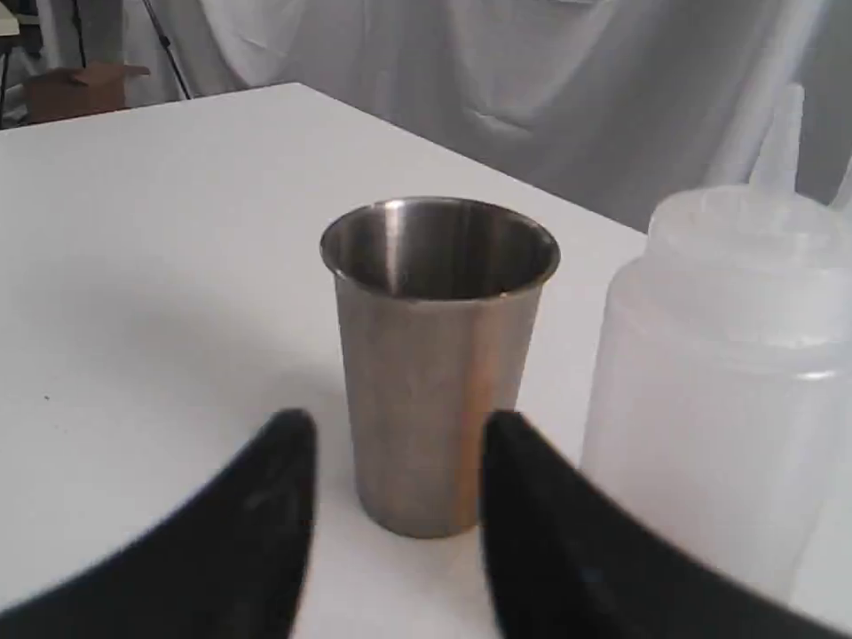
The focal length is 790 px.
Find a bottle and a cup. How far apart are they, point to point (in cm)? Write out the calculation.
Bottle: pixel (729, 374), depth: about 19.9 cm
Cup: pixel (435, 354), depth: about 27.2 cm
Difference across the image: about 6.9 cm
Depth difference = 27.2 - 19.9 = 7.3 cm
Distance = sqrt(difference across the image^2 + depth difference^2) = sqrt(6.9^2 + 7.3^2) = 10.0 cm
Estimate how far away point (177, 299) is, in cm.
48.5
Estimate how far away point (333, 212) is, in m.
0.62
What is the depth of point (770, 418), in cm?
20.1
